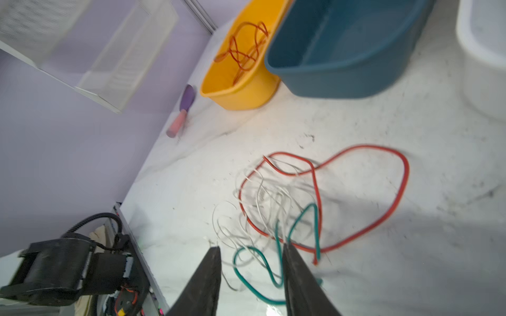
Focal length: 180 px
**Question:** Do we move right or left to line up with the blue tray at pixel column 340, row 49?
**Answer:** right

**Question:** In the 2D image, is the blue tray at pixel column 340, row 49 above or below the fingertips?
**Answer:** above

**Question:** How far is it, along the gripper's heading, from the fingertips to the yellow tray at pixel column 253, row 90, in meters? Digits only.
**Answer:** 0.227

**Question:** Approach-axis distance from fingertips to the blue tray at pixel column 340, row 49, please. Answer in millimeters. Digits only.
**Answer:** 224

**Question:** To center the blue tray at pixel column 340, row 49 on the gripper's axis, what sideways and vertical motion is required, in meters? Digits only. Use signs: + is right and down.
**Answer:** 0.131, -0.096

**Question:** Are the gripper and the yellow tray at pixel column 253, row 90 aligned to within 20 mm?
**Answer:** nope

